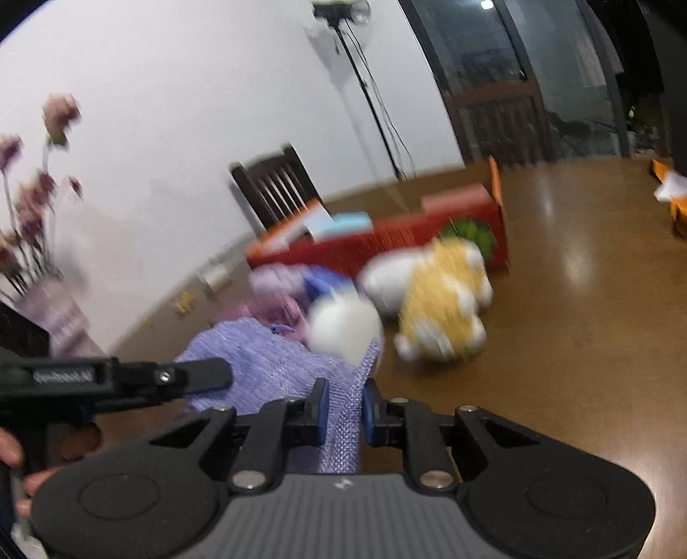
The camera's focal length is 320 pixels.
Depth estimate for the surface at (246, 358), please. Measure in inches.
6.6

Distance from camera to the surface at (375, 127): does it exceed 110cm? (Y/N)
Y

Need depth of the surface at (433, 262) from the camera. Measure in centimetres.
23.4

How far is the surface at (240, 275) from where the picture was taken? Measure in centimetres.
61.4

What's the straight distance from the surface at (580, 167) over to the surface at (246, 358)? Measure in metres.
0.667

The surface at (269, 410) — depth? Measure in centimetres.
9.3

